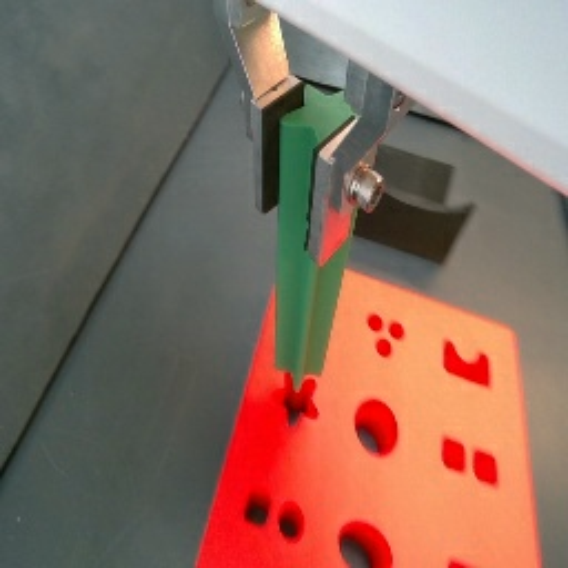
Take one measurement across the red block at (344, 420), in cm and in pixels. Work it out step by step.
Actual size ≈ 23.9 cm
Edge pixels: (238, 420), (524, 420)
Size in the image = 524 − 238 = 286 px
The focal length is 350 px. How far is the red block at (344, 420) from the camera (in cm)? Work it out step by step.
Depth = focal length × actual size ÷ size in the image = 350 × 23.9 ÷ 286 = 29.2 cm
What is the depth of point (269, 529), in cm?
24.0
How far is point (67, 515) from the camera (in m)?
0.28
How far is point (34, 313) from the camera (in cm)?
31.6
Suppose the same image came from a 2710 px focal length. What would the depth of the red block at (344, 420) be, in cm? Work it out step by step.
Depth = focal length × actual size ÷ size in the image = 2710 × 23.9 ÷ 286 = 226.5 cm
